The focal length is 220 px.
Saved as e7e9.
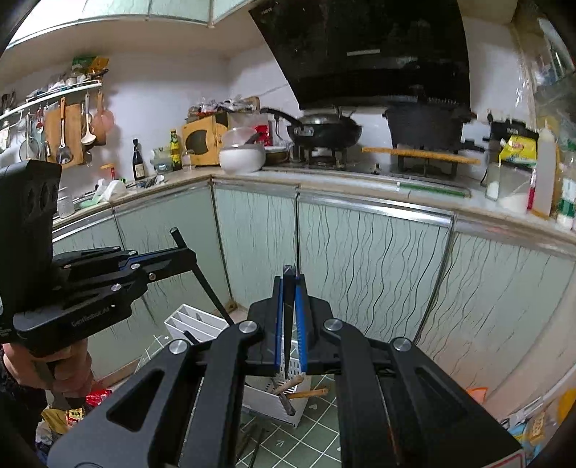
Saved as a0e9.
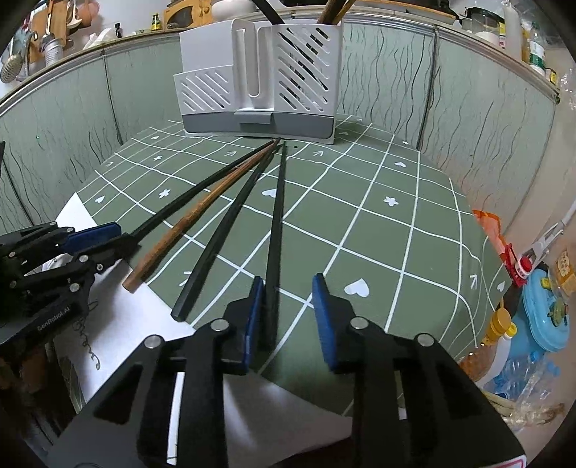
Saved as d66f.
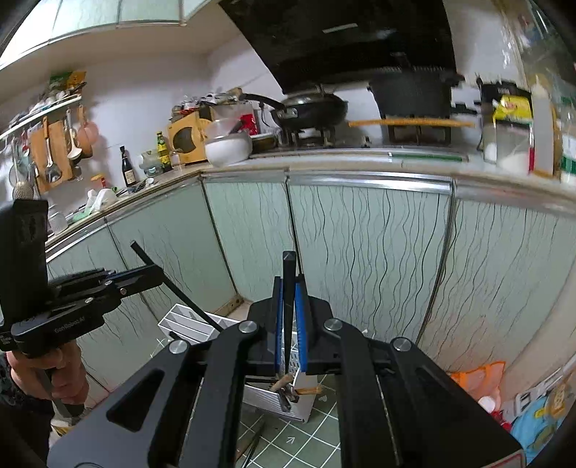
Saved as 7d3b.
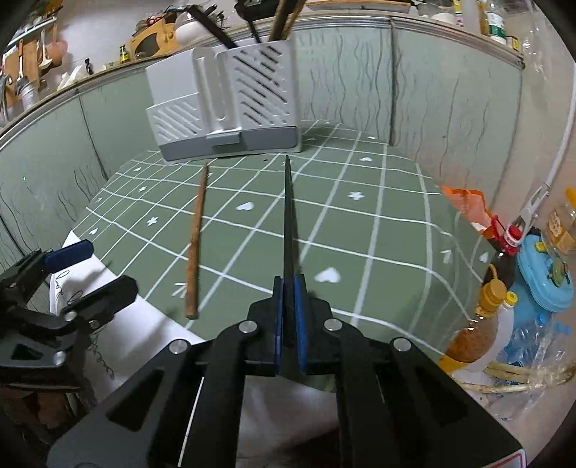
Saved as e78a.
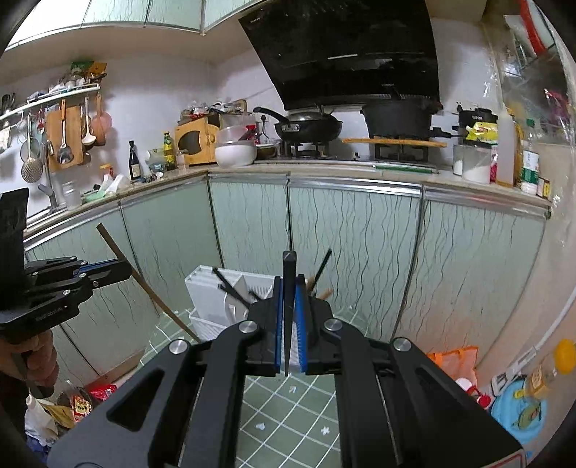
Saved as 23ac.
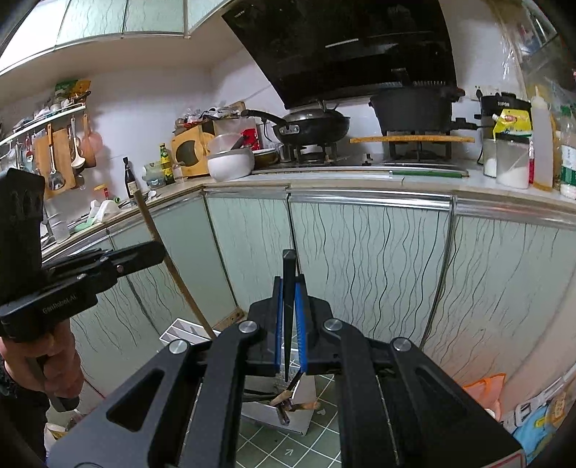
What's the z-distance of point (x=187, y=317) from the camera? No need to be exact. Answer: approx. 905 millimeters
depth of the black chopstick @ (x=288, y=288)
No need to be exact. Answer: approx. 114 millimeters
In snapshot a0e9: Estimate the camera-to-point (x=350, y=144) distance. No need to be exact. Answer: approx. 286 millimeters
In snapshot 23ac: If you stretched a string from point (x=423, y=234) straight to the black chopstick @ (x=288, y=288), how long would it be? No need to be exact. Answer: approx. 454 millimeters
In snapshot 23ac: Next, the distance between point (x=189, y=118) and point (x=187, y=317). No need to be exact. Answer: approx. 1061 millimeters
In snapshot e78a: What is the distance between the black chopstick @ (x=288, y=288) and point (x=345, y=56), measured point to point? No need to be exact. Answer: approx. 1105 millimeters
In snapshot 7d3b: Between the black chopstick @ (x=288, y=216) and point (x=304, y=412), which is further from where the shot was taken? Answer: the black chopstick @ (x=288, y=216)
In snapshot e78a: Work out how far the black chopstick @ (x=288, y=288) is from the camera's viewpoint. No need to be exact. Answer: approx. 113 millimeters
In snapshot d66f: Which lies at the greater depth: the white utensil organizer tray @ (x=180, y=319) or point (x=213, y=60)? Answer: point (x=213, y=60)
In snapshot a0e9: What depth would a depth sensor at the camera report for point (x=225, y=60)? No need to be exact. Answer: approx. 223 millimeters
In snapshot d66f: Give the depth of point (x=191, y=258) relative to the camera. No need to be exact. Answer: approx. 912 millimeters
